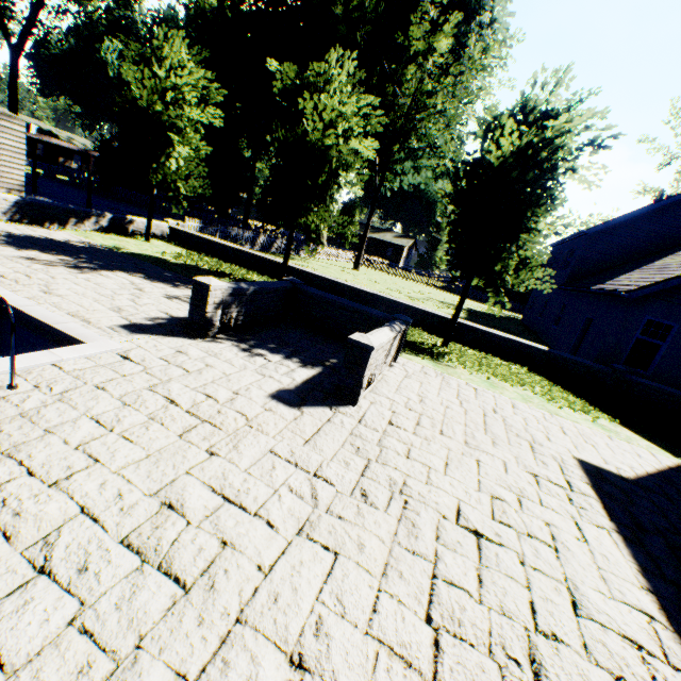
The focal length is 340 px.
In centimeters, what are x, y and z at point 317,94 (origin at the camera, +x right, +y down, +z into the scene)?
(-71, -760, 1050)

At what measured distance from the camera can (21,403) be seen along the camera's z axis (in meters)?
3.46

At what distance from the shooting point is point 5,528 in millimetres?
2303

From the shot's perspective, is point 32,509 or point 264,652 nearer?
point 264,652

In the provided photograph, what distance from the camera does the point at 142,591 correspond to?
2172 mm

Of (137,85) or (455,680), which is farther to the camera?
(137,85)

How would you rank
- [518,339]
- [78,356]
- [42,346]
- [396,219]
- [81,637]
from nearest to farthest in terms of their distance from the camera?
[81,637] < [78,356] < [42,346] < [518,339] < [396,219]

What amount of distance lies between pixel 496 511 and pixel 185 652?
334 cm

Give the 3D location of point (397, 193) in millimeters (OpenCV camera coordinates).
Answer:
(12121, -31379, 72500)

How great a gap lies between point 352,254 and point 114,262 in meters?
35.0

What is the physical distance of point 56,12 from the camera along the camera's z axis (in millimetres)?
30672

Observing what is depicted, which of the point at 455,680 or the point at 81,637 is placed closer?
the point at 81,637

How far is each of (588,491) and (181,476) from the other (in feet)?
18.0

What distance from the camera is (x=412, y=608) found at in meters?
2.56

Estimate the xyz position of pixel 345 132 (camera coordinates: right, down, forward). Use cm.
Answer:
(16, -675, 1105)

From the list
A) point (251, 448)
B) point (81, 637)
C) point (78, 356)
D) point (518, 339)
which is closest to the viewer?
point (81, 637)

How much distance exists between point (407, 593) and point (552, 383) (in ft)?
33.2

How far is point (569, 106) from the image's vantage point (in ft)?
30.7

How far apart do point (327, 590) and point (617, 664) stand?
229cm

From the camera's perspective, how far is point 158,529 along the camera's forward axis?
259cm

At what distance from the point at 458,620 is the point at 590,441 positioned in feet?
19.8

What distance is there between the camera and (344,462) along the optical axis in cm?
401

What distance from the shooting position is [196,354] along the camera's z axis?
5.65 metres
